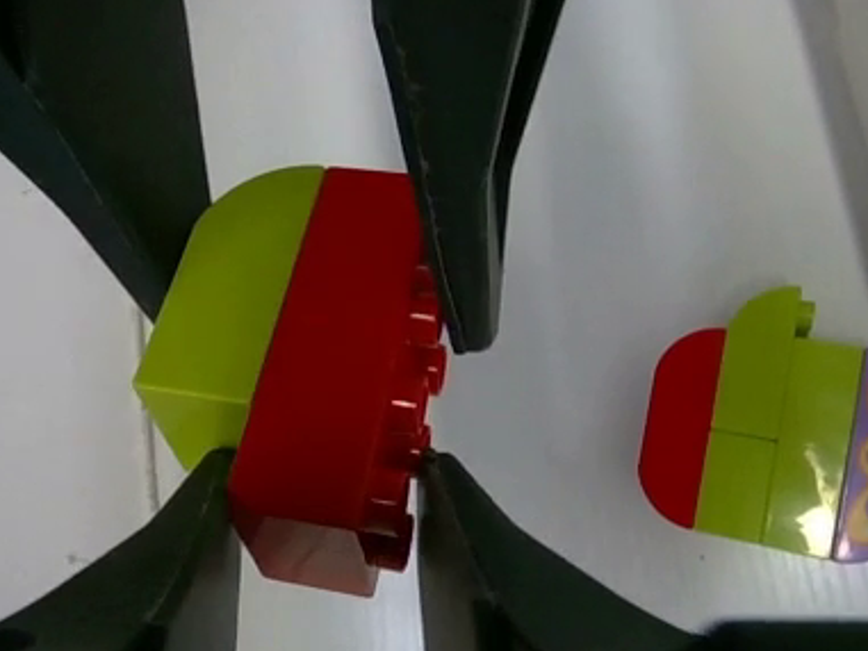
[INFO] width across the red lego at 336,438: 2.6 centimetres
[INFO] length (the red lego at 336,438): 6.8 centimetres
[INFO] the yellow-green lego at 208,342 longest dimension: 4.9 centimetres
